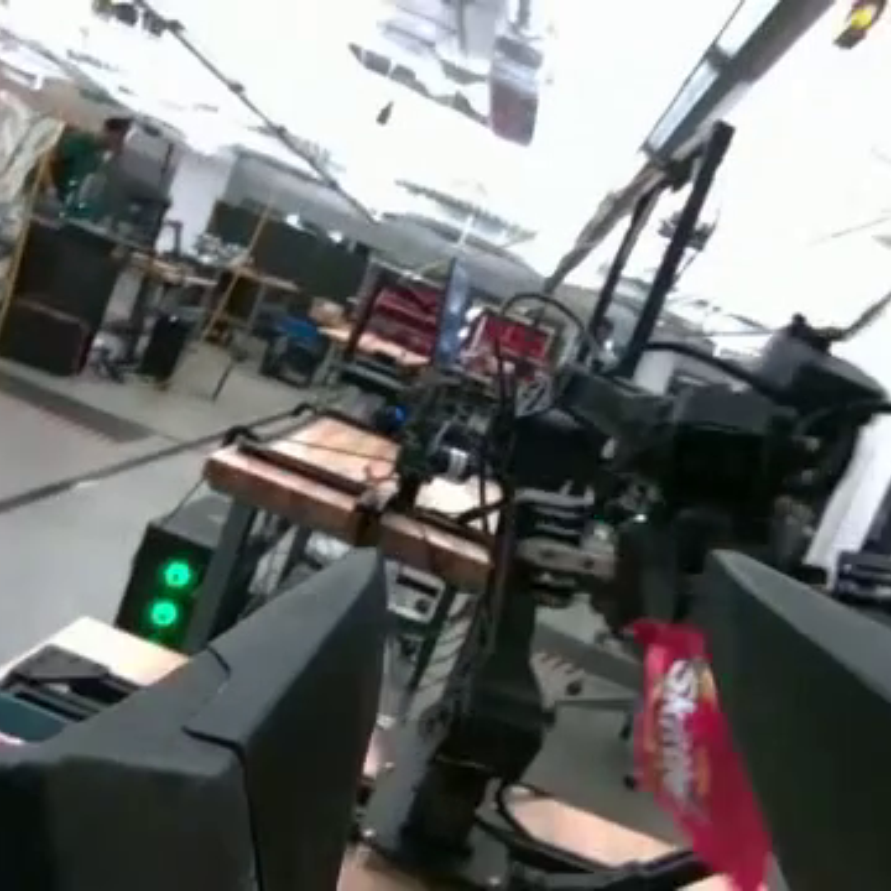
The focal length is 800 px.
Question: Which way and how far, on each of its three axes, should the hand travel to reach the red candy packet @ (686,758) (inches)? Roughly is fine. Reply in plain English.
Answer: For the jaws to reach the red candy packet @ (686,758), they need to travel 2 inches to the right, 6 inches down and 5 inches forward.

